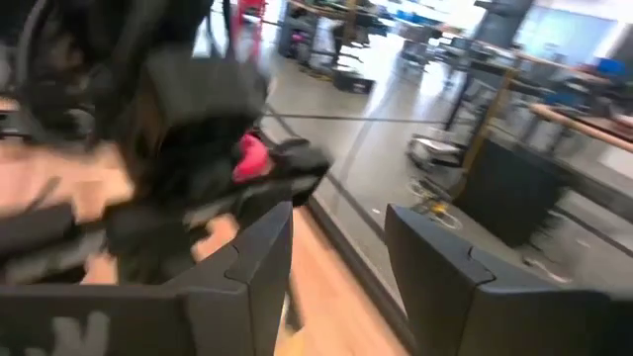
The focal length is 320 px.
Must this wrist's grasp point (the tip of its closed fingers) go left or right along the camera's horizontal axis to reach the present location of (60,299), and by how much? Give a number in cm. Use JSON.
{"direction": "left", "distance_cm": 3.8}

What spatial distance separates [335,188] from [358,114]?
1.608 meters

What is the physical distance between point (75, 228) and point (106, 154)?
478 mm

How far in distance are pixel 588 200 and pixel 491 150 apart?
59.7cm

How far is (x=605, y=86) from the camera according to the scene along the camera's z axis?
222.9 cm

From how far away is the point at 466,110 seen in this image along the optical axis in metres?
3.073

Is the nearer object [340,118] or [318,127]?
[318,127]

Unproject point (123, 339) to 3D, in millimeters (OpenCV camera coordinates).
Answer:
(-22, 19, 37)

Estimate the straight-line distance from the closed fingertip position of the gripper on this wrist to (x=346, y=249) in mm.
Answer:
369

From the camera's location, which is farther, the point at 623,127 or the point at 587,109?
the point at 587,109

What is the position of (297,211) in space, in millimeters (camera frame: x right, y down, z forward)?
(-28, 52, 538)

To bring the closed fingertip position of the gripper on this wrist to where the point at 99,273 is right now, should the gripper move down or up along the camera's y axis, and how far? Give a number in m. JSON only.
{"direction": "down", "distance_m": 0.085}

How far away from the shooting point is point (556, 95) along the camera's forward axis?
227.7 cm

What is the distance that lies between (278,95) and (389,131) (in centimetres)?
124.3

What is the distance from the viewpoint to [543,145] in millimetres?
2357

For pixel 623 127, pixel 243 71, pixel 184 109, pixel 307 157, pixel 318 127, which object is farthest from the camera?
pixel 318 127

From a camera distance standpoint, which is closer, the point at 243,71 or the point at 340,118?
the point at 243,71

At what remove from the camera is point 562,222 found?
213.7 cm

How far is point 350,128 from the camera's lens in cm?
316.7

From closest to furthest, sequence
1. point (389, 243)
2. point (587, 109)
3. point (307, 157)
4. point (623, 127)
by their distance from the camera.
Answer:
point (389, 243) < point (307, 157) < point (623, 127) < point (587, 109)

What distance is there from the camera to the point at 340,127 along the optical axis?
313.0 centimetres

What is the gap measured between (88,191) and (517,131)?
2677mm

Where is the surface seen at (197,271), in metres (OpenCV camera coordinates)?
(-0.022, 0.018, 0.061)

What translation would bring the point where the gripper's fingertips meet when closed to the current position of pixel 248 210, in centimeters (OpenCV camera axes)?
(-4.8, -0.1, 7.7)

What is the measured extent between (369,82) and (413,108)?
68.4 centimetres

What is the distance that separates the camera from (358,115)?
351.6 cm

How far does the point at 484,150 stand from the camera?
7.012 ft
